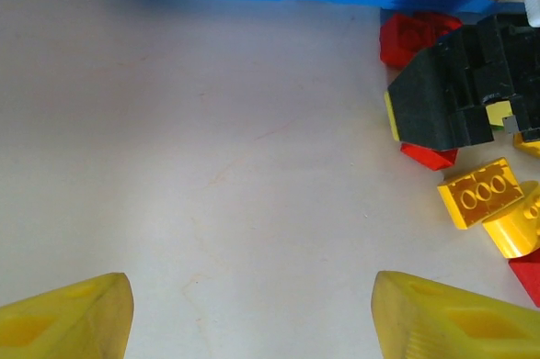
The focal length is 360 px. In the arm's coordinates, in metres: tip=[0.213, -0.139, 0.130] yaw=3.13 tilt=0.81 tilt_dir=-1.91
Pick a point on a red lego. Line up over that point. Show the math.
Red lego: at (436, 161)
Spot straight below the gripper: (184, 280)
Offset right in the picture: about 0.170 m
Offset up in the picture: about 0.077 m
Picture right, in the arm's axes = (cos(yaw), sin(yaw)) = (cos(3.13), sin(3.13)) = (-1.000, 0.012)
Picture up, in the arm's axes = (-sin(yaw), cos(yaw)) = (-0.012, -1.000)
Move = offset right * picture right + offset up * picture up = 0.170 * (-1.000, 0.012) + 0.077 * (-0.012, -1.000) = (-0.171, -0.075) m
New position = tip + move = (0.213, -0.139) + (-0.171, -0.075) = (0.042, -0.214) m
Distance to move = sqrt((-0.171)^2 + (-0.075)^2) = 0.187 m
Lined up before the move (within 0.02 m)? 0.187 >= 0.02, so no
